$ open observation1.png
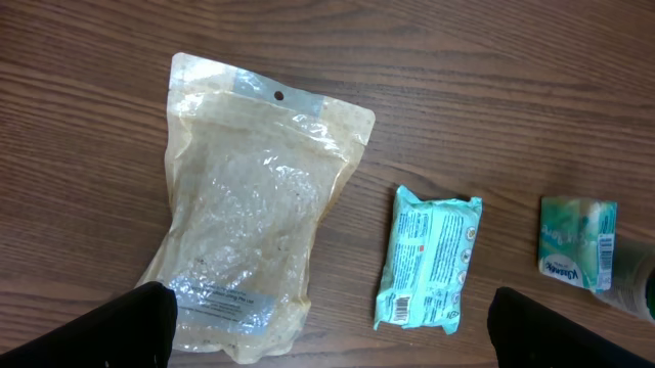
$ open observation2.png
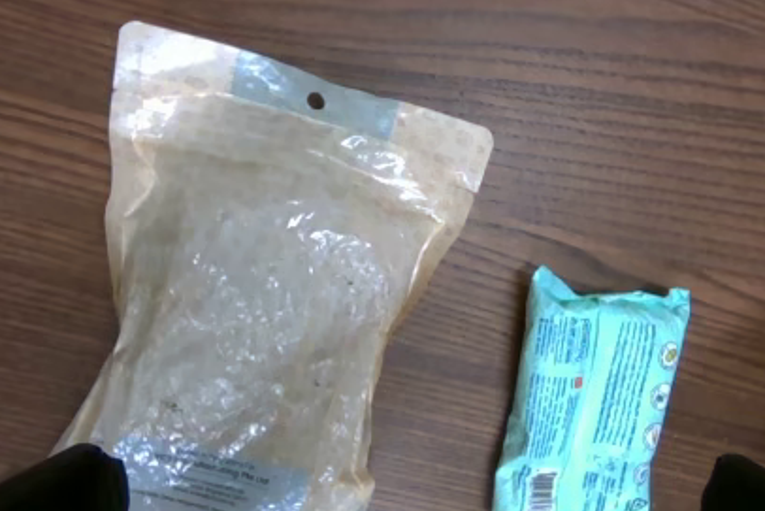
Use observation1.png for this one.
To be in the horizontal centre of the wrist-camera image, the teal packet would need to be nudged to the left.
